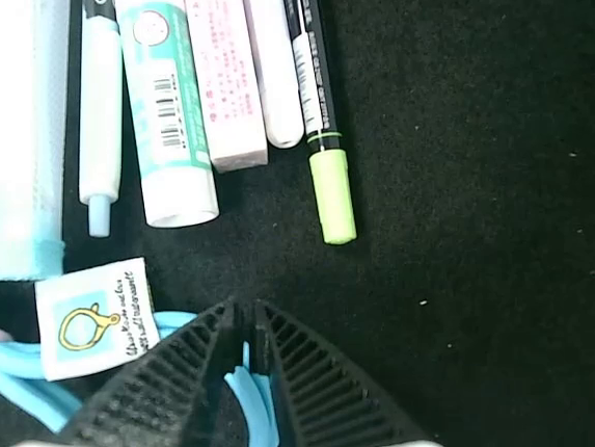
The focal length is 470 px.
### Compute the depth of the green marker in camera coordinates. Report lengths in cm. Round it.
13 centimeters

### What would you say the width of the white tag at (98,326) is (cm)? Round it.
3 centimeters

